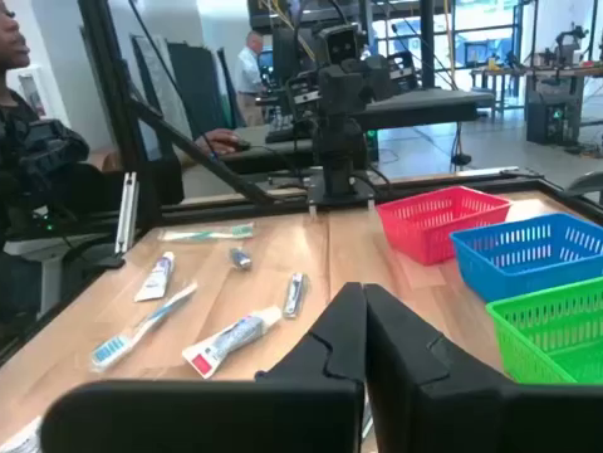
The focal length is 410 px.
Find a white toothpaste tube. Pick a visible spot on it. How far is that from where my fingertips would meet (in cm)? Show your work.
Where the fingertips would meet: at (369, 300), depth ≈ 10.9 cm
White toothpaste tube: at (205, 354), depth ≈ 36.9 cm
Ahead = object depth - fingertip depth = 36.9 - 10.9 = 26.0 cm
Right of the fingertips ≈ -12.3 cm
Down from the fingertips ≈ 9.3 cm
Total distance = sqrt(ahead^2 + right^2 + down^2) = sqrt(26.0^2 + (-12.3)^2 + 9.3^2) = 30.2 cm
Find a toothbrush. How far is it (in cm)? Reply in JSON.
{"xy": [113, 350], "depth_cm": 39.0}
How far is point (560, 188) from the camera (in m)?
0.700
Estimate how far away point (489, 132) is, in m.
5.429
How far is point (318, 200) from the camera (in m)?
0.745
